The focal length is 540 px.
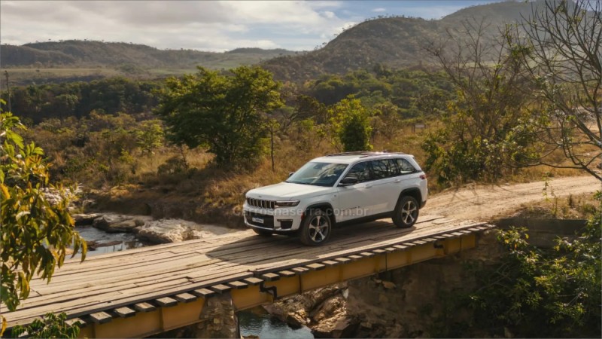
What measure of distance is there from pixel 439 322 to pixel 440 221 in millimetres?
2684

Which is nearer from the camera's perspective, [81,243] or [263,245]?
[81,243]

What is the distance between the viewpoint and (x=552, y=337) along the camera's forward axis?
41.0 ft

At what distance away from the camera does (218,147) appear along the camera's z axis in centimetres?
3083

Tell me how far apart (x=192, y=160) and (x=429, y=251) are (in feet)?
75.4

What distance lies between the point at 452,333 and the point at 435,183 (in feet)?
28.9

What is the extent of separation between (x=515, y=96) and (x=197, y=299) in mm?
17291

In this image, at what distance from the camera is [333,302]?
1877 centimetres

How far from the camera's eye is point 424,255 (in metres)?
13.0

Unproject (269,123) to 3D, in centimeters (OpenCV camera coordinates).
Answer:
(-183, -271, 3166)

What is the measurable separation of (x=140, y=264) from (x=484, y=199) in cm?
1118

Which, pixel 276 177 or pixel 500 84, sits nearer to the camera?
pixel 500 84

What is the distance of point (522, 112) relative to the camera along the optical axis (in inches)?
848

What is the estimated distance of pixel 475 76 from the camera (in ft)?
85.7

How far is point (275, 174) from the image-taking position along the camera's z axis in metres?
27.0

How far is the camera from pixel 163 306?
807 cm

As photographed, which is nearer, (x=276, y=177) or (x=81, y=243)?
(x=81, y=243)

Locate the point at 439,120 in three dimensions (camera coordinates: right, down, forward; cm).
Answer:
(831, -297, 3256)

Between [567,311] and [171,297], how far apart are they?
8324 mm

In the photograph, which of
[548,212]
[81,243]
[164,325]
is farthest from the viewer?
[548,212]

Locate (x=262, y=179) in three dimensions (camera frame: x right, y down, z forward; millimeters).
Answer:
(-1900, 508, 27062)

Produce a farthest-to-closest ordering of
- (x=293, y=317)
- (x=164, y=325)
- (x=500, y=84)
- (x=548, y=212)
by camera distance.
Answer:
(x=500, y=84) > (x=293, y=317) > (x=548, y=212) > (x=164, y=325)

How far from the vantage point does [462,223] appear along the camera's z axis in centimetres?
1422
